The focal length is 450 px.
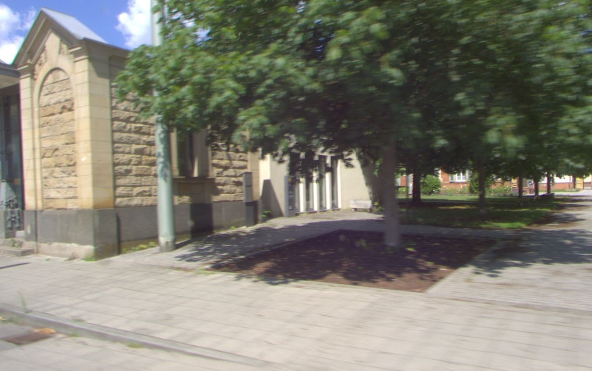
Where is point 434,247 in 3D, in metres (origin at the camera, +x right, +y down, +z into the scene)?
(2.90, 1.24, 9.11)

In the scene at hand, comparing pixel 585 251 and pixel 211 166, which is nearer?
pixel 585 251

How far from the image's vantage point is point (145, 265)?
899 cm

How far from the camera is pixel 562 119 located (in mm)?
6236

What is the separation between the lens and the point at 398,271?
277 inches

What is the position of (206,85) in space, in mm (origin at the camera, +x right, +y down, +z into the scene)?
(-1081, -1180, 5584)

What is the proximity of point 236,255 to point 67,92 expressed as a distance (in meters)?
5.28

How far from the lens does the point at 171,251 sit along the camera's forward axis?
10.2 metres

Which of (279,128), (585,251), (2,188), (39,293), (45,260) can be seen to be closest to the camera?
(279,128)

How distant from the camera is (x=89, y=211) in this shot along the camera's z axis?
9.82m

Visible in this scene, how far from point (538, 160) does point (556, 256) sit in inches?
81.1

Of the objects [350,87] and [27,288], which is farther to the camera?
[27,288]

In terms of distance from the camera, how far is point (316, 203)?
61.1 ft

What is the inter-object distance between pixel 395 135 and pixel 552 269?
10.6 ft

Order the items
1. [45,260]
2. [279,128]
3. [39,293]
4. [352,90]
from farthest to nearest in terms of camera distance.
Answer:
1. [45,260]
2. [39,293]
3. [279,128]
4. [352,90]

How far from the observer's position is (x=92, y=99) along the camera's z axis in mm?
9862

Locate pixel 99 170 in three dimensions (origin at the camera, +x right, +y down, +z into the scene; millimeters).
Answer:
(-4206, -298, 9918)

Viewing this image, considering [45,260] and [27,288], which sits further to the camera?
[45,260]

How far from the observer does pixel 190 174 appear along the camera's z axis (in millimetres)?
12350

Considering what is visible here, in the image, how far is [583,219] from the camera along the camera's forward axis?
1521cm

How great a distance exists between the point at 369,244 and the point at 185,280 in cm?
441

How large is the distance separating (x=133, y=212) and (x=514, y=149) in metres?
8.40

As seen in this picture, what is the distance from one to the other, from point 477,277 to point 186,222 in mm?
7804
